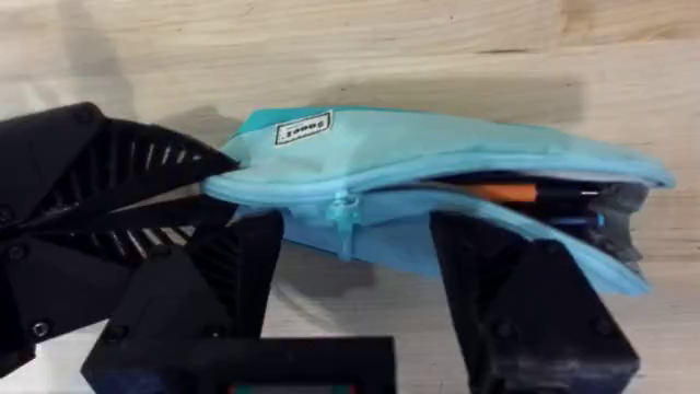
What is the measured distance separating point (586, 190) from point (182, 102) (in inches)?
10.05

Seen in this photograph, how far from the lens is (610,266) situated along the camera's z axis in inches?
8.14

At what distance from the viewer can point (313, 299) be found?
10.82 inches

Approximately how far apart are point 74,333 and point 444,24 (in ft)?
1.102

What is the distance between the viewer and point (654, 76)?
0.242m

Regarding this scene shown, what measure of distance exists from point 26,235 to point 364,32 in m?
0.202

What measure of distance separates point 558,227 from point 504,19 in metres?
0.129

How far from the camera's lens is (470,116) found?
0.253 metres

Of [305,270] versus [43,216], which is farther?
[305,270]

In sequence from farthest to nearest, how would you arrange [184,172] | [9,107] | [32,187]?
[9,107]
[184,172]
[32,187]

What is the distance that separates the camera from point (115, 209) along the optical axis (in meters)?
0.168

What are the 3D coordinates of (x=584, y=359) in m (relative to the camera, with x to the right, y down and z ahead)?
(0.057, 0.042, 0.099)

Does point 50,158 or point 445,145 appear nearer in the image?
point 50,158

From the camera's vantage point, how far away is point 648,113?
0.802ft

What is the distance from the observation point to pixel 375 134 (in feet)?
0.694

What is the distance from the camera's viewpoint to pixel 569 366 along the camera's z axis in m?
0.099

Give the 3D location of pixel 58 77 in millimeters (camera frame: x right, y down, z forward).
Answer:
(-202, -78, 272)
